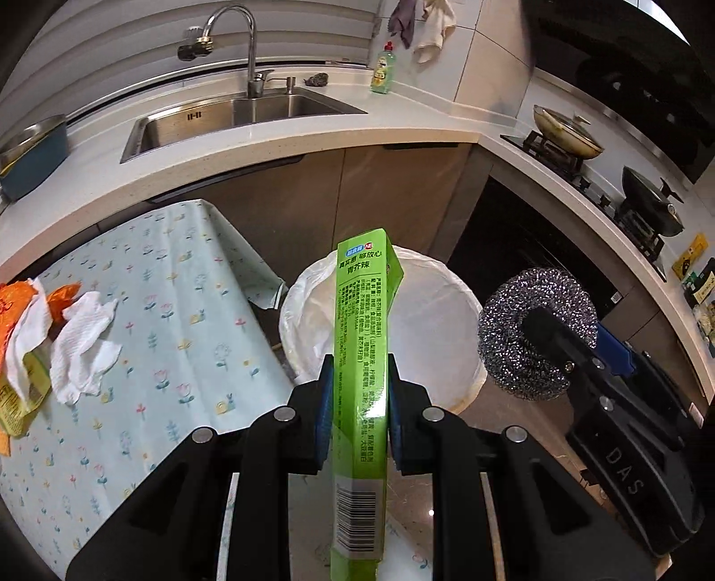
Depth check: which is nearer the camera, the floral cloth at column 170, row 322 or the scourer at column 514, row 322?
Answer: scourer
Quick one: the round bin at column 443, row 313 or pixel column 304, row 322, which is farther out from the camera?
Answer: round bin at column 443, row 313
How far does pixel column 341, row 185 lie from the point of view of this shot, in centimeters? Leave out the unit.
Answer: 59.8
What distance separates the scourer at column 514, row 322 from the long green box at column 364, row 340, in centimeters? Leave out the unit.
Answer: 8.5
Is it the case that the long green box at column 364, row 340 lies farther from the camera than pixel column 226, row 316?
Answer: No.
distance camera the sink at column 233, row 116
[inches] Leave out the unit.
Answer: 27.3
